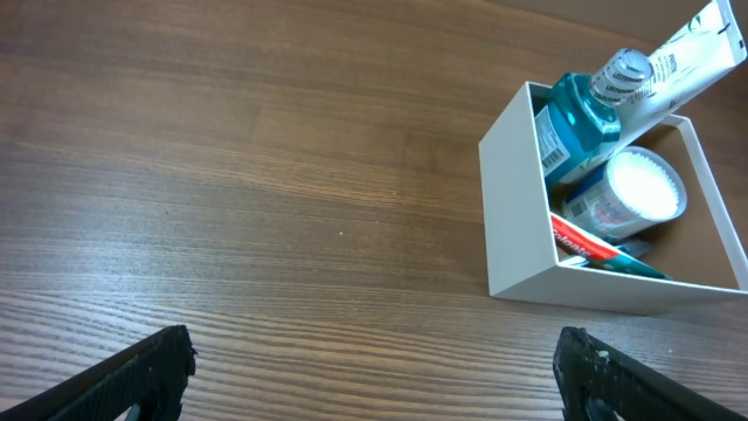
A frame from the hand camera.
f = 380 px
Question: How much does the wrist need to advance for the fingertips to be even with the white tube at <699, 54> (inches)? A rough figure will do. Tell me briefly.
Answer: 9 inches forward.

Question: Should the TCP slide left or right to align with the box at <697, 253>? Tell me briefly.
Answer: Going by the photo, right.

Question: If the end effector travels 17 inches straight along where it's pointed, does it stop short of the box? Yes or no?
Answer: No.

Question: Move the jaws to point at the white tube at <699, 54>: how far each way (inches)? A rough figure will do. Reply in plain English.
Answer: 9 inches to the right and 2 inches up to line up with the white tube at <699, 54>.

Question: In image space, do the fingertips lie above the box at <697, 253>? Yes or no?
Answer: No.

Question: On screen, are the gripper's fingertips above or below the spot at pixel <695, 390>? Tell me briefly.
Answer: The gripper's fingertips appear above the spot at pixel <695, 390> in the image.

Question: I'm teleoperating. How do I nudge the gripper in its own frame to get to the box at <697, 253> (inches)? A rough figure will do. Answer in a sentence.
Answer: The hand-frame displacement from the fingertips to the box at <697, 253> is 12 inches to the right, 5 inches down and 9 inches forward.

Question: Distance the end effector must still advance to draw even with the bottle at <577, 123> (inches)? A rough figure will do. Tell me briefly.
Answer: 10 inches along the approach axis.

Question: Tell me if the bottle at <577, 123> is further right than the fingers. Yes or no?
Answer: Yes.

